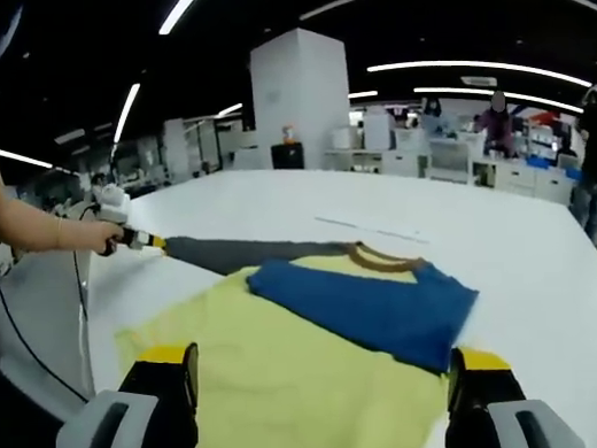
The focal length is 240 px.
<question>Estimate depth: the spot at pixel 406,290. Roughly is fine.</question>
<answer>about 30cm</answer>
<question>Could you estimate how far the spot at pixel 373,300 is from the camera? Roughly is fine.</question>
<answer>about 29cm</answer>
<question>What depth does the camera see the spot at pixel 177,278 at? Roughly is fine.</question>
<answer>about 41cm</answer>
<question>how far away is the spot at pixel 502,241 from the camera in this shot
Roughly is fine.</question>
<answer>about 37cm</answer>
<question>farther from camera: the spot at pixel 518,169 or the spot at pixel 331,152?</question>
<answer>the spot at pixel 331,152</answer>
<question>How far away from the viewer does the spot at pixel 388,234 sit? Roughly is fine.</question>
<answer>about 47cm</answer>
